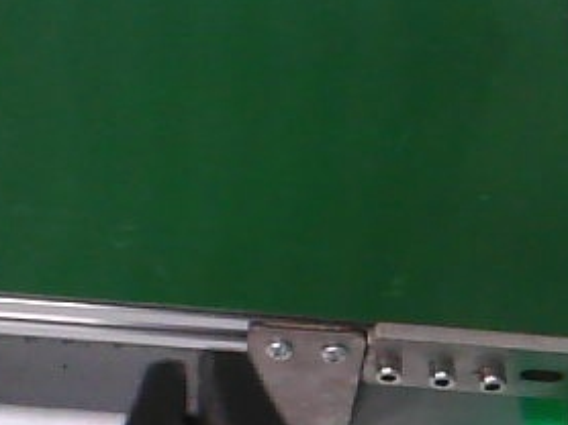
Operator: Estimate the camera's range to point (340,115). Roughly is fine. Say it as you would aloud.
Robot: thirty-three centimetres
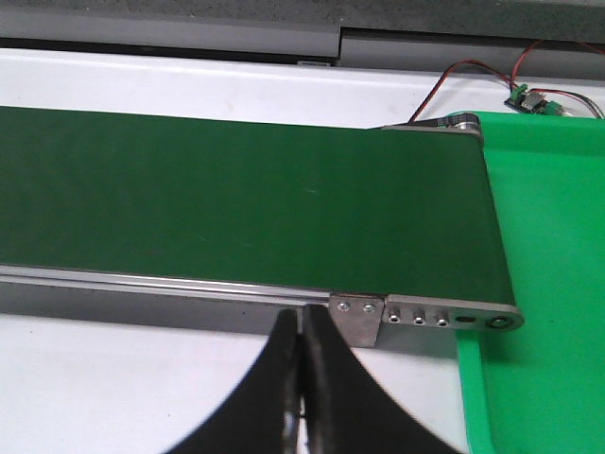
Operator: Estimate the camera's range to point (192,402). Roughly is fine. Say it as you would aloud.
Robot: thirty-one centimetres
